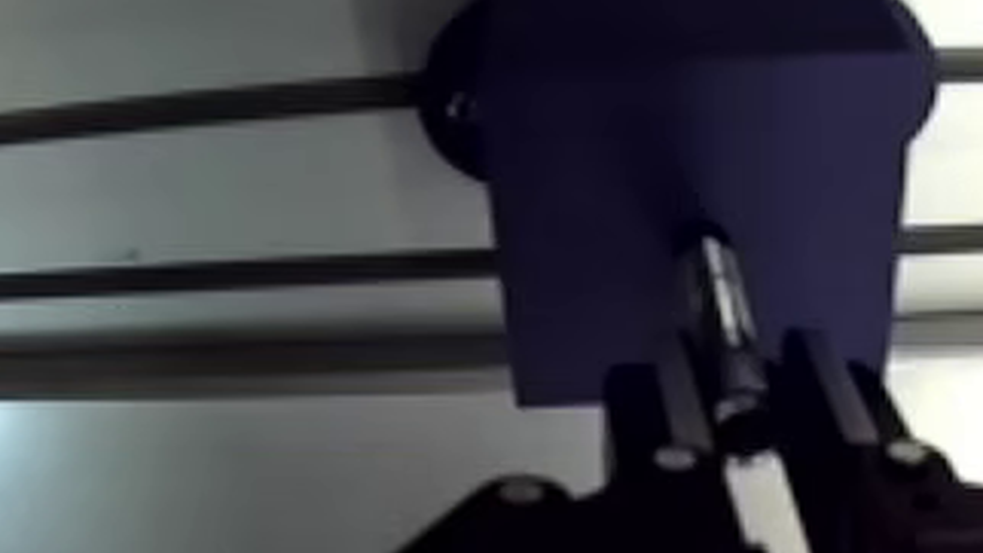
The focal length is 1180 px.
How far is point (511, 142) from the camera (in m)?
0.198
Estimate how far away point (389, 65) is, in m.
0.267
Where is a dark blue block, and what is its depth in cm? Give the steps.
Location: (706, 90)
Opposite edges: (488, 172), (905, 147)
Span in pixels = √((905 - 488)² + (172 - 147)²) = 418 px
Physical span ≈ 7.3 cm
Depth = focal length · physical span / span in pixels = 1180 · 7.3 / 418 = 20.6 cm
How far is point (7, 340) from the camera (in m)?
0.324
